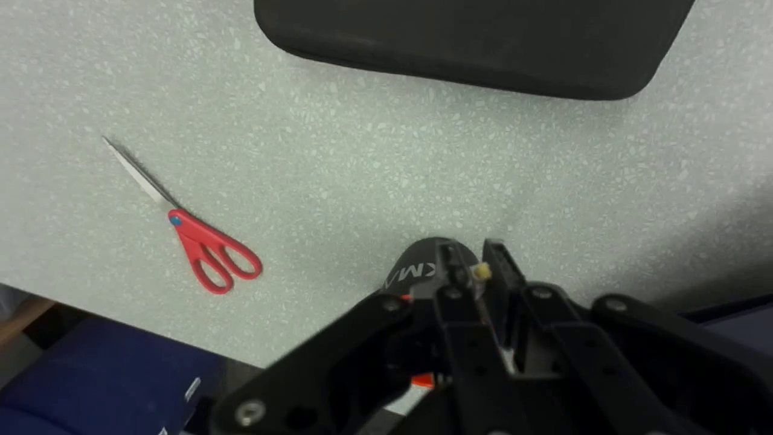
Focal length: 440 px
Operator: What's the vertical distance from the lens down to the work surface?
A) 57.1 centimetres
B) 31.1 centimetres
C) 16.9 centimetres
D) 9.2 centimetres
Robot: B
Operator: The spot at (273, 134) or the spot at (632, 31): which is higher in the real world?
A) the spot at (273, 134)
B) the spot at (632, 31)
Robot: B
